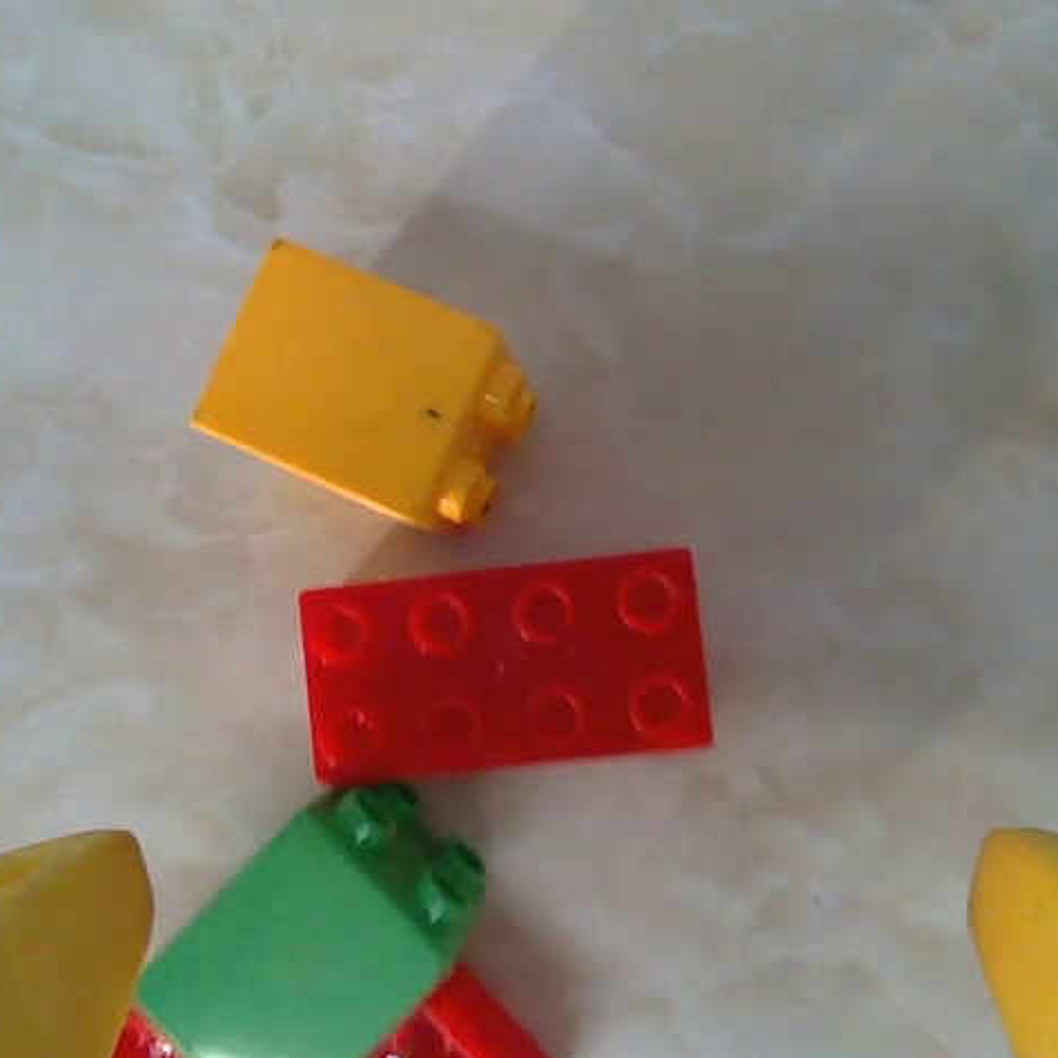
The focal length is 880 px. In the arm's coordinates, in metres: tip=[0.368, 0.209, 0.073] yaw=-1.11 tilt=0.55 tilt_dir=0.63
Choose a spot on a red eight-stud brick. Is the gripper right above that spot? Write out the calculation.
Red eight-stud brick: pixel (506, 662)
Spot straight below the gripper: (595, 775)
Gap right in the image ≈ -0.012 m
Gap up in the image ≈ 0.021 m
Image right, in the arm's axes = (cos(yaw), sin(yaw)) = (cos(-1.11), sin(-1.11)) = (0.445, -0.896)
Image up, in the arm's axes = (-sin(yaw), cos(yaw)) = (0.896, 0.445)
Move = gap right × image right + gap up × image up = -0.012 × (0.445, -0.896) + 0.021 × (0.896, 0.445) = (0.013, 0.020) m
Target = tip + move = (0.368, 0.209) + (0.013, 0.020) = (0.381, 0.229) m
Length of the move = √(0.013² + 0.020²) = 0.024 m
Lined up (within 0.02 m)? 0.024 ≥ 0.02, so no
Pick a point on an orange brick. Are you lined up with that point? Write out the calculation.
Orange brick: pixel (357, 384)
Spot straight below the gripper: (595, 775)
Gap right in the image ≈ -0.033 m
Gap up in the image ≈ 0.062 m
Image right, in the arm's axes = (cos(yaw), sin(yaw)) = (cos(-1.11), sin(-1.11)) = (0.445, -0.896)
Image up, in the arm's axes = (-sin(yaw), cos(yaw)) = (0.896, 0.445)
Move = gap right × image right + gap up × image up = -0.033 × (0.445, -0.896) + 0.062 × (0.896, 0.445) = (0.041, 0.057) m
Target = tip + move = (0.368, 0.209) + (0.041, 0.057) = (0.409, 0.266) m
Length of the move = √(0.041² + 0.057²) = 0.070 m
Lined up (within 0.02 m)? 0.070 ≥ 0.02, so no
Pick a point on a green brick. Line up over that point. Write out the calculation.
Green brick: pixel (301, 947)
Spot straight below the gripper: (595, 775)
Gap right in the image ≈ -0.040 m
Gap up in the image ≈ -0.020 m
Image right, in the arm's axes = (cos(yaw), sin(yaw)) = (cos(-1.11), sin(-1.11)) = (0.445, -0.896)
Image up, in the arm's axes = (-sin(yaw), cos(yaw)) = (0.896, 0.445)
Move = gap right × image right + gap up × image up = -0.040 × (0.445, -0.896) + (-0.020) × (0.896, 0.445) = (-0.036, 0.027) m
Target = tip + move = (0.368, 0.209) + (-0.036, 0.027) = (0.332, 0.236) m
Length of the move = √((-0.036)² + 0.027²) = 0.045 m
Lined up before moving (within 0.02 m)? 0.045 ≥ 0.02, so no
